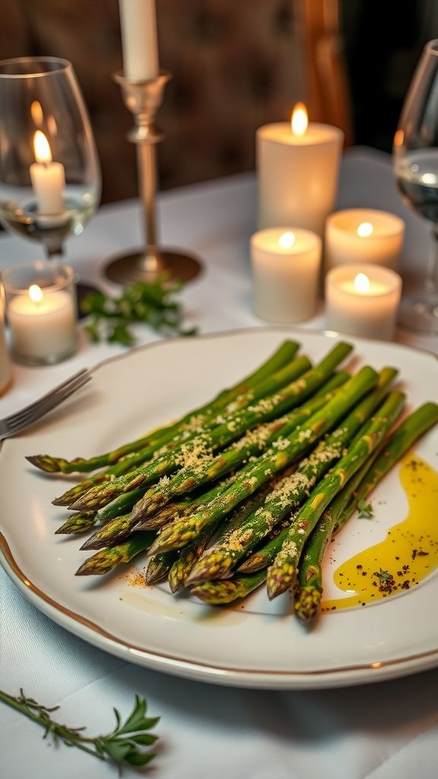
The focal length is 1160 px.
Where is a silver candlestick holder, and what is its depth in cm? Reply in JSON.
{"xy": [147, 187], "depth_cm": 90.1}
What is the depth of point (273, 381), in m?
0.742
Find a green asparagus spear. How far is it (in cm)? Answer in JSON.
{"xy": [218, 432], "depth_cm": 68.5}
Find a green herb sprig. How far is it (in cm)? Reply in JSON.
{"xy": [134, 311], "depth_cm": 84.5}
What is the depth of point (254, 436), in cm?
68.7
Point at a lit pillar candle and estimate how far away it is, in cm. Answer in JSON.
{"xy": [297, 171], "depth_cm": 86.6}
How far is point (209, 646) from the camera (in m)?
0.583
